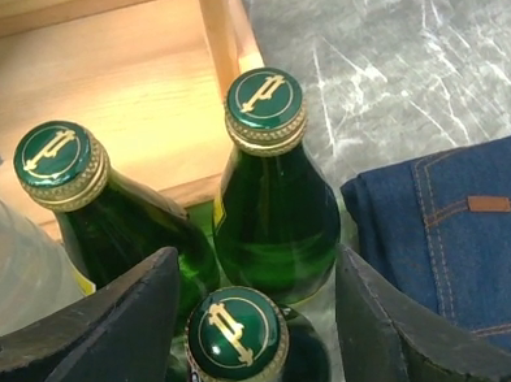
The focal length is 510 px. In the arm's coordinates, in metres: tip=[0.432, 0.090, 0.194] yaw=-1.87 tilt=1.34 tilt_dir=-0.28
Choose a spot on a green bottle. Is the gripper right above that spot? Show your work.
Green bottle: pixel (276, 207)
Where the gripper would land: (287, 360)
Error right in the picture ~ 0.003 m
Error up in the picture ~ 0.040 m
Picture right, in the arm's axes = (cos(yaw), sin(yaw)) = (cos(-1.87), sin(-1.87)) = (-0.295, -0.956)
Picture up, in the arm's axes = (-sin(yaw), cos(yaw)) = (0.956, -0.295)
Move = error right * picture right + error up * picture up = 0.003 * (-0.295, -0.956) + 0.040 * (0.956, -0.295) = (0.037, -0.015) m
Goal = tip + move = (0.432, 0.090) + (0.037, -0.015) = (0.469, 0.075) m
Distance to move = sqrt(0.037**2 + (-0.015)**2) = 0.040 m
Lined up (within 0.02 m)? 0.040 >= 0.02, so no
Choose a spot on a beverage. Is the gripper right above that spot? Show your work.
Beverage: pixel (113, 221)
Where the gripper would land: (287, 360)
Error right in the picture ~ -0.057 m
Error up in the picture ~ 0.028 m
Picture right, in the arm's axes = (cos(yaw), sin(yaw)) = (cos(-1.87), sin(-1.87)) = (-0.295, -0.956)
Picture up, in the arm's axes = (-sin(yaw), cos(yaw)) = (0.956, -0.295)
Move = error right * picture right + error up * picture up = -0.057 * (-0.295, -0.956) + 0.028 * (0.956, -0.295) = (0.044, 0.046) m
Goal = tip + move = (0.432, 0.090) + (0.044, 0.046) = (0.476, 0.136) m
Distance to move = sqrt(0.044**2 + 0.046**2) = 0.064 m
Lined up (within 0.02 m)? 0.064 >= 0.02, so no
